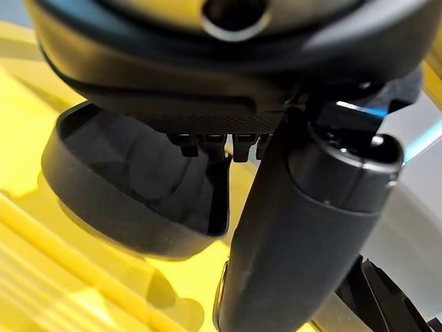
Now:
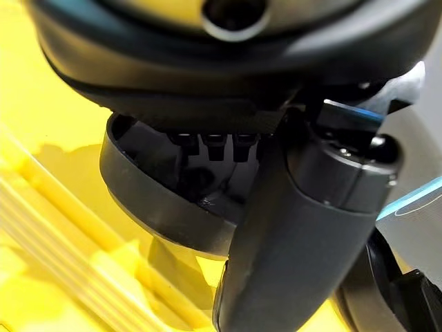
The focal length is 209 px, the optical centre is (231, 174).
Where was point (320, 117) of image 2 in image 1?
on the gripper
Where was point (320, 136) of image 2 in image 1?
on the gripper
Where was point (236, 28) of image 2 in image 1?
on the gripper
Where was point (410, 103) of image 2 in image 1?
on the gripper
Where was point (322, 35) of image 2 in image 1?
on the gripper
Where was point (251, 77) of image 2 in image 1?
on the gripper
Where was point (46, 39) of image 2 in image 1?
on the gripper
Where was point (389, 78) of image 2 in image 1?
on the gripper
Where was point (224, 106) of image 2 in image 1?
on the gripper
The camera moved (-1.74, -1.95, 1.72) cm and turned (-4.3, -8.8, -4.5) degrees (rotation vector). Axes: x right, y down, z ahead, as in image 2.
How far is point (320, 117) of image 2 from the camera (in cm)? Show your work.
Match in image 1: it moves with the camera, so can't triangulate
Depth ≈ 5.8 cm
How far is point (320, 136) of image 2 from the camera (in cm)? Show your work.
Match in image 1: it moves with the camera, so can't triangulate
Depth ≈ 5.9 cm
